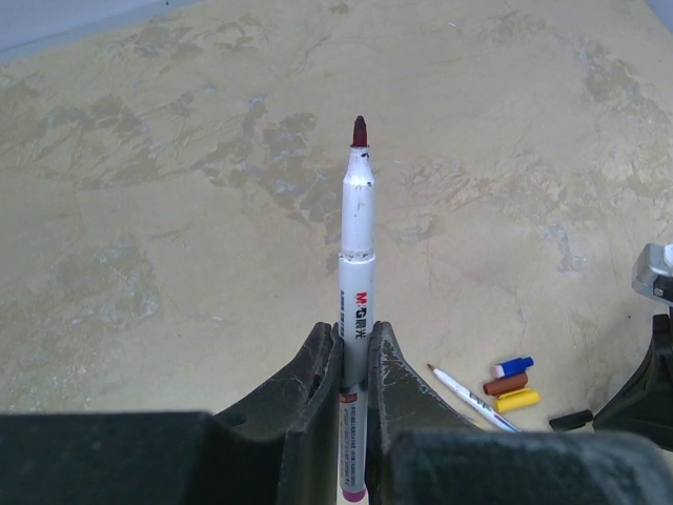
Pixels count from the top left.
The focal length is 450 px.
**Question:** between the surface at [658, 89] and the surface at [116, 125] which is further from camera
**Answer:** The surface at [658, 89].

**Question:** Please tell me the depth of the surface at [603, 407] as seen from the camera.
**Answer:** 40.6 centimetres.

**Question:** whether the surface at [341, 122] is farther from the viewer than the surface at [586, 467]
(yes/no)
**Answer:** Yes.

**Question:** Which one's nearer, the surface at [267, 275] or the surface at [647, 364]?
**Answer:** The surface at [647, 364].

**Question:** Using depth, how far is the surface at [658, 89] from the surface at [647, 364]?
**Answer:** 39.5 centimetres.

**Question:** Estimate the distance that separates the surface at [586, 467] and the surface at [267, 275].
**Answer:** 39.9 centimetres.

